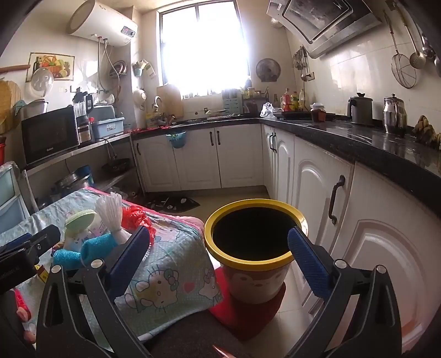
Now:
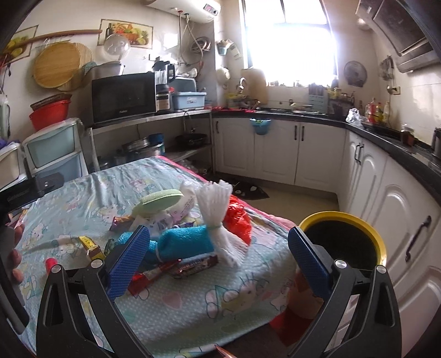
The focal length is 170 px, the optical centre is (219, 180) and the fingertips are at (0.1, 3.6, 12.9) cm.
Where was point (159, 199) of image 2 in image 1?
[76, 219]
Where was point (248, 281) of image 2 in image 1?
[154, 272]
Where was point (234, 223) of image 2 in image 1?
[136, 227]
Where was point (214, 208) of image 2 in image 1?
[110, 215]
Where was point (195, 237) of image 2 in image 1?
[104, 241]
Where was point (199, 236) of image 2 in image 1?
[106, 240]
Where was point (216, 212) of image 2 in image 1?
[112, 217]
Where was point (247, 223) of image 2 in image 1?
[147, 225]
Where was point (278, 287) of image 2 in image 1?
[198, 277]
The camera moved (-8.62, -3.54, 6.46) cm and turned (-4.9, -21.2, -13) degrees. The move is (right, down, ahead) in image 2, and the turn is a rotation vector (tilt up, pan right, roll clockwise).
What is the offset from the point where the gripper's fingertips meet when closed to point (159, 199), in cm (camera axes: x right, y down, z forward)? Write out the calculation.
In image 1: (76, 219)
Lens distortion: significant, but it mostly cancels in the depth
Corrected for the turn = (76, 219) rotated by (4.9, 21.2, 13) degrees = (159, 178)
Disparity in y = 178 − 199 = -21 px
Pixels from centre = 178 − 180 = -2 px
Depth = (focal length × move down − pixels from centre × move ahead) / disparity = (170 × (-3.54) − (-2) × 6.46) / (-21) = (-601.8 − (-12.92)) / (-21) = -588.88 / (-21) = 28.0 cm
Right of the camera ≈ -10.4 cm
Down from the camera ≈ 3.3 cm
Offset = (right, down, depth) − fingertips = (-10.4, 3.3, 28.0) − (0.1, 3.6, 12.9) = (-10.5, -0.3, 15.1) cm
Between the fingers? no
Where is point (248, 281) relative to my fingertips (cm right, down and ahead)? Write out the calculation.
In image 1: (154, 272)
Lens distortion: too large to triangulate
Depth ≈ 22.1 cm
Right of the camera ≈ 4.4 cm
Down from the camera ≈ 15.2 cm
Offset = (right, down, depth) − fingertips = (4.4, 15.2, 22.1) − (0.1, 3.6, 12.9) = (4.3, 11.6, 9.2) cm
Between the fingers? no
